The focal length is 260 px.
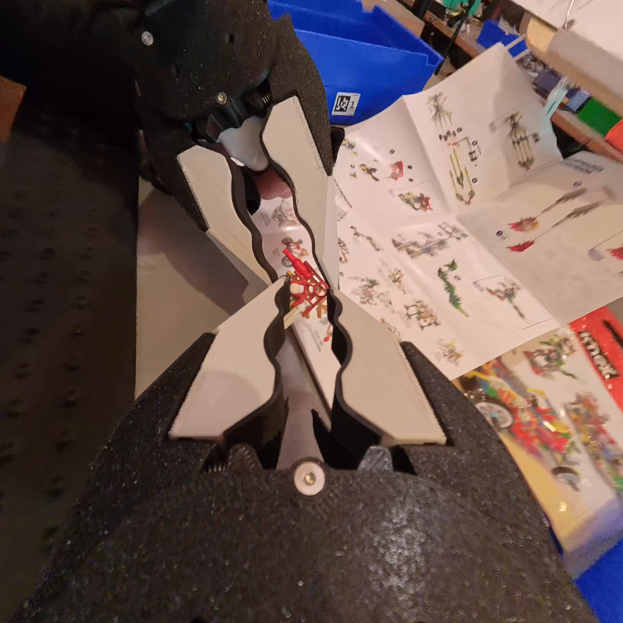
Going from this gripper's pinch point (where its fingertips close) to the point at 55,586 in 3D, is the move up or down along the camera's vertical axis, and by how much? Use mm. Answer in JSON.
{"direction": "down", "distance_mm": 58}

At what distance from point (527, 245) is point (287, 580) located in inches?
15.40

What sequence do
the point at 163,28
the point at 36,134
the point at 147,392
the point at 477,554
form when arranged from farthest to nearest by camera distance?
the point at 36,134
the point at 163,28
the point at 147,392
the point at 477,554

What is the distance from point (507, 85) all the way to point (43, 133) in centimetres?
53.6

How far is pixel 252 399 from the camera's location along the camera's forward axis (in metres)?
0.072

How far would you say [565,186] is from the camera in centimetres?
30.0

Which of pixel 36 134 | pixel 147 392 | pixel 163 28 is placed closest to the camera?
pixel 147 392

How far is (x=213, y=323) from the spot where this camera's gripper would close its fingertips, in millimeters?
101

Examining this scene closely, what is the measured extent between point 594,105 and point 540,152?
1.621m

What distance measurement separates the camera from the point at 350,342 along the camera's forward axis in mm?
94

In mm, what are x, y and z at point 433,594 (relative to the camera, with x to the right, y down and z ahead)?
(18, 42, 38)

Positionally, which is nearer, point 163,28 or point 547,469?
point 163,28

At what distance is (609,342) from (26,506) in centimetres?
50.6

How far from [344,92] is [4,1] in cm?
34.7

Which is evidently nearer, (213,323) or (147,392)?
(147,392)

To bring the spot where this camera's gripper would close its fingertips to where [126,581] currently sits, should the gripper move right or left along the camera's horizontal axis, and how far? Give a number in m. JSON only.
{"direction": "left", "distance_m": 0.028}

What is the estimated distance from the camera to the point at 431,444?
62 mm

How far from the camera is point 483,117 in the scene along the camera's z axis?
1.177 feet

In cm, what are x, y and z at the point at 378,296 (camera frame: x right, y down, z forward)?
(6.2, -1.4, 24.2)

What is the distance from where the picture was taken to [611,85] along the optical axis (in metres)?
0.258

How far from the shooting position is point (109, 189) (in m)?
0.230

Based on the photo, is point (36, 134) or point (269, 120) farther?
point (36, 134)

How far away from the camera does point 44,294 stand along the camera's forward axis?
0.566ft

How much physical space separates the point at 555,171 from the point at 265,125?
0.374m

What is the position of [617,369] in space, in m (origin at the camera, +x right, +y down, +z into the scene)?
(0.327, 0.062, 0.279)

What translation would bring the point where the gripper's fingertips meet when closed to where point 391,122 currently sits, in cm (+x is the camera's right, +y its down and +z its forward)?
(11.7, -26.4, 23.4)

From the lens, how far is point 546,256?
0.295m
